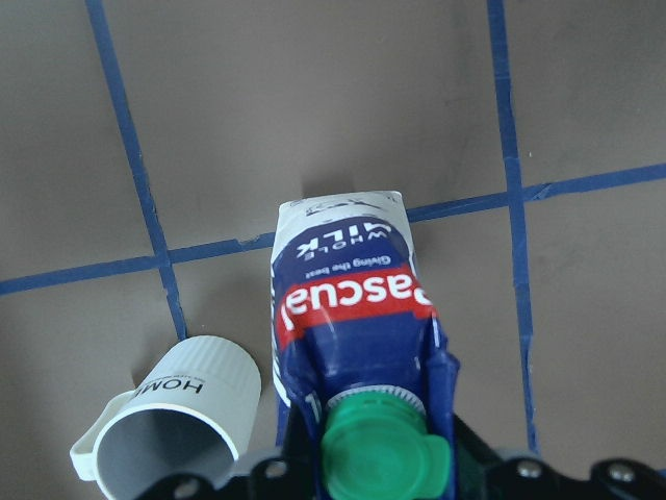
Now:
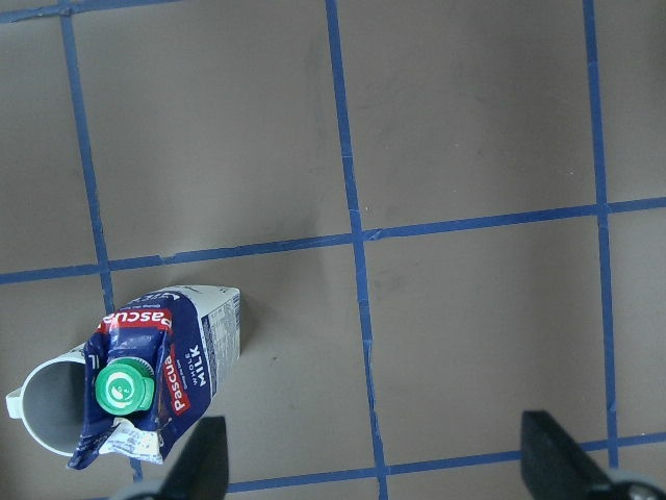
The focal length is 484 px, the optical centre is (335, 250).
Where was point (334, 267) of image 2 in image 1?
[481, 241]
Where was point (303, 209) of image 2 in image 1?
[436, 162]
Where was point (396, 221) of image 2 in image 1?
[573, 170]
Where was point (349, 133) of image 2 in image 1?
[505, 41]
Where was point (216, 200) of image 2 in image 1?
[312, 156]
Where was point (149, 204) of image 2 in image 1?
[216, 169]
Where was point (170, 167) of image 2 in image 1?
[241, 112]
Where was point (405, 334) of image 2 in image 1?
[578, 326]
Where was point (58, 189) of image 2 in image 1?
[88, 155]
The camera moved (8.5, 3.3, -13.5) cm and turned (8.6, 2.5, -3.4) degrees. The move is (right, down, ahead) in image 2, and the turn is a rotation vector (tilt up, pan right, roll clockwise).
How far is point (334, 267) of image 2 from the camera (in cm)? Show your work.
Same point in image 1: (481, 241)
Lens distortion: small
With the camera's turn undone = (481, 241) rotated by (-8.6, -2.5, 3.4) degrees = (458, 322)
Shift in x = 458 − 334 = 124 px
Pixels from centre = 458 − 335 = 123 px
Depth = (focal length × move right − pixels from centre × move ahead) / shift = (484 × 8.5 − 123 × (-13.5)) / 124 = (4114 − (-1660.5)) / 124 = 5774.5 / 124 = 46.6 cm
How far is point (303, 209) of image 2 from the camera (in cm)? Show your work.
Same point in image 1: (436, 162)
Lens distortion: small
With the camera's turn undone = (436, 162) rotated by (-8.6, -2.5, 3.4) degrees = (416, 241)
Shift in x = 416 − 303 = 113 px
Pixels from centre = 416 − 335 = 81 px
Depth = (focal length × move right − pixels from centre × move ahead) / shift = (484 × 8.5 − 81 × (-13.5)) / 113 = (4114 − (-1093.5)) / 113 = 5207.5 / 113 = 46.1 cm
